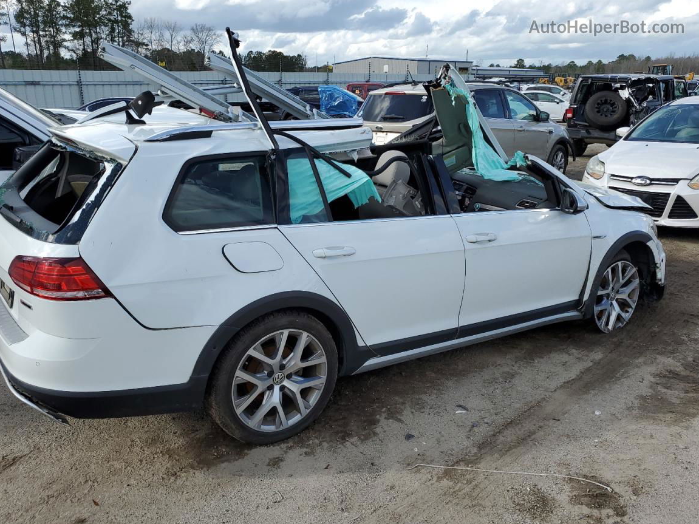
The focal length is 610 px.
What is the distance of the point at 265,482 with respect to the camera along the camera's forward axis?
9.82ft

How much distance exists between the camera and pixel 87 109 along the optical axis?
13.4 meters

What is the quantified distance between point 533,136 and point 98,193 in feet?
31.1

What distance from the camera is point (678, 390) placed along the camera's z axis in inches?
158

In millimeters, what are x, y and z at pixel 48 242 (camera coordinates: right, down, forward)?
(-1326, -86, 2664)

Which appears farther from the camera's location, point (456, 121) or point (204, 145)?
point (456, 121)

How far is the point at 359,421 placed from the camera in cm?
355

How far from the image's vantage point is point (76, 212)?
270 centimetres

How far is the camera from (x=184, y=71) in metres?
27.5

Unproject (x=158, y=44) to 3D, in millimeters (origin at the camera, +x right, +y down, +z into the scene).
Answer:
(-10791, -12327, 34504)

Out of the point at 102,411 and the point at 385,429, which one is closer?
the point at 102,411

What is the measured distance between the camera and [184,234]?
283cm

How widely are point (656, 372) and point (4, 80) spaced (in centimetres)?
2629

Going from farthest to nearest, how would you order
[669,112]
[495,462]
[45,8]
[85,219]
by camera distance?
[45,8]
[669,112]
[495,462]
[85,219]

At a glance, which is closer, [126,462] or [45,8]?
[126,462]

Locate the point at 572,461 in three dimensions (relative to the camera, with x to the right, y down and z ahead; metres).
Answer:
(1.16, 1.04, 3.20)

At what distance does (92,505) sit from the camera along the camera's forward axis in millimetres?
2792

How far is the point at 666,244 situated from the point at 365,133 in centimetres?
543

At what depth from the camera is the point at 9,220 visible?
307cm

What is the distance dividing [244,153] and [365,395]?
1693mm

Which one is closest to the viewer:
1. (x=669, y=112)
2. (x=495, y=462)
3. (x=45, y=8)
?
(x=495, y=462)

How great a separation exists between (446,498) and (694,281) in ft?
15.0

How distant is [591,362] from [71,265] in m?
3.51
